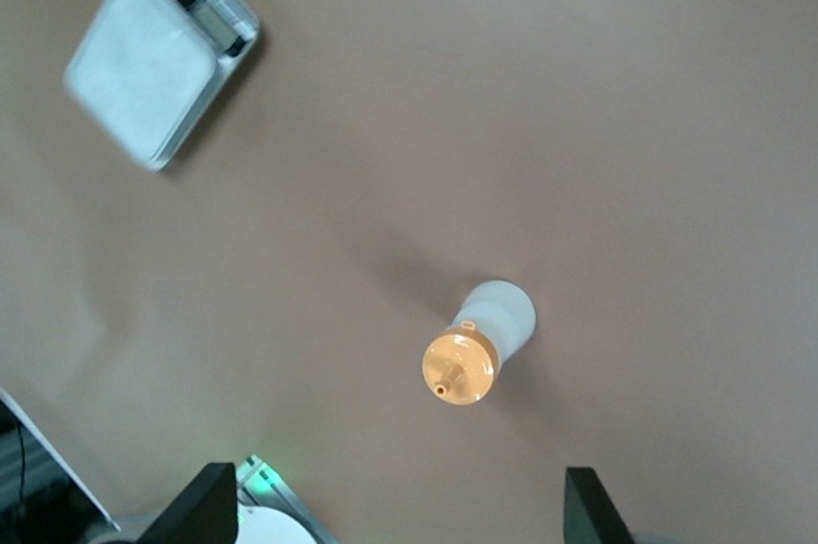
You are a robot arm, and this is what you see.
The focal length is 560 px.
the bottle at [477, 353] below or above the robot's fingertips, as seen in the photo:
above
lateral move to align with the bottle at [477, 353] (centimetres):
right 4
